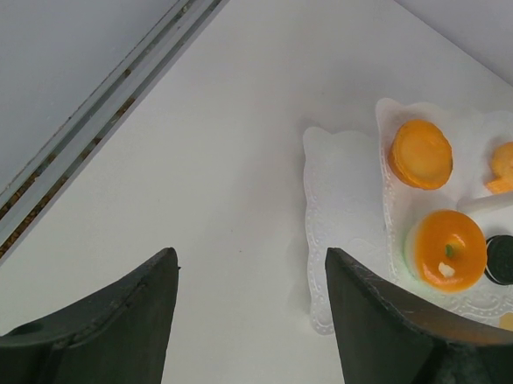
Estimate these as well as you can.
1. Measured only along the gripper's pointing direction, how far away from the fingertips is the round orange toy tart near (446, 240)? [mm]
93 mm
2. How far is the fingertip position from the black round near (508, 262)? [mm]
299 mm
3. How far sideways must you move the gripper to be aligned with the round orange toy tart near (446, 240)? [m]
right: 0.156 m
